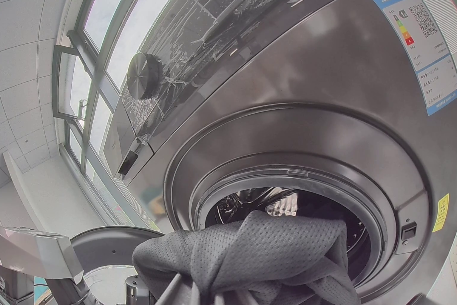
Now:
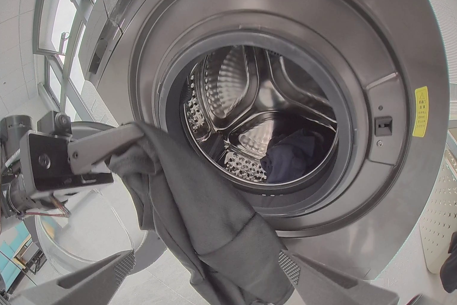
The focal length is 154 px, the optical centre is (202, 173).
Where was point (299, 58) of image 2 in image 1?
[342, 199]
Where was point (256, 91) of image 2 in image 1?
hidden
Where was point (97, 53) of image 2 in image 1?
[127, 160]
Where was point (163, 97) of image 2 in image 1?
[202, 215]
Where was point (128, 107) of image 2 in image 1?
[163, 213]
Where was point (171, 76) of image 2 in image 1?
[211, 201]
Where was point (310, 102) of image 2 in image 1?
hidden
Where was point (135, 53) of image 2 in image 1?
[169, 174]
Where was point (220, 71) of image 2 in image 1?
hidden
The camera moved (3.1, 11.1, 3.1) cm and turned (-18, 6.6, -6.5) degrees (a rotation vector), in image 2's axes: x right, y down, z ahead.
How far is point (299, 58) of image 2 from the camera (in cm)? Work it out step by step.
In image 1: (342, 199)
Lens distortion: too large to triangulate
Depth by eye ≈ 11.4 cm
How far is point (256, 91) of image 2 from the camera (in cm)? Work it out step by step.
In image 1: hidden, so can't triangulate
Depth by eye ≈ 39.8 cm
